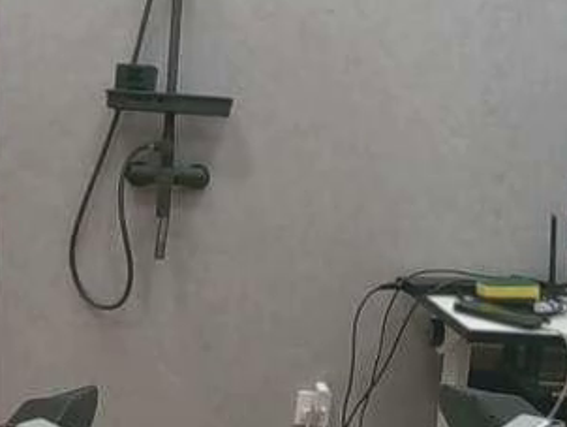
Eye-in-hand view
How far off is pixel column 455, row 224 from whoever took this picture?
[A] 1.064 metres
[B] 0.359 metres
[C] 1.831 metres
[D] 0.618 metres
[C]
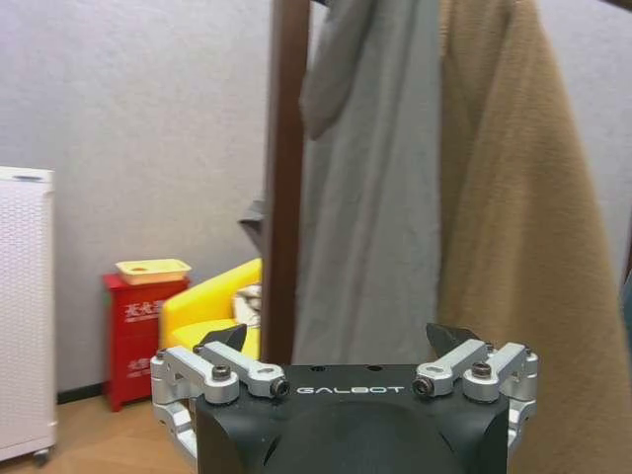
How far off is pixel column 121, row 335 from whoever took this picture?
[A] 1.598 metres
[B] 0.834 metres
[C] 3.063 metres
[A]
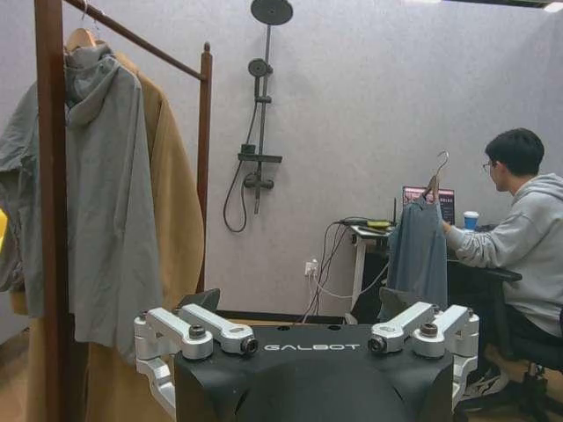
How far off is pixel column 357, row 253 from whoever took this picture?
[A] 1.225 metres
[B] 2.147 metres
[B]
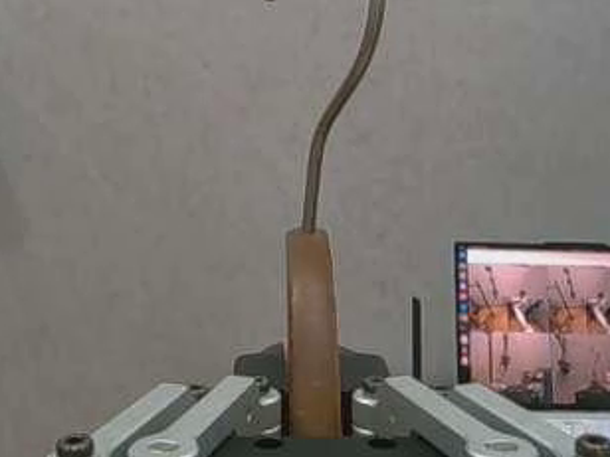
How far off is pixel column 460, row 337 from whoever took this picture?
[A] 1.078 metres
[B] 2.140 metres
[A]
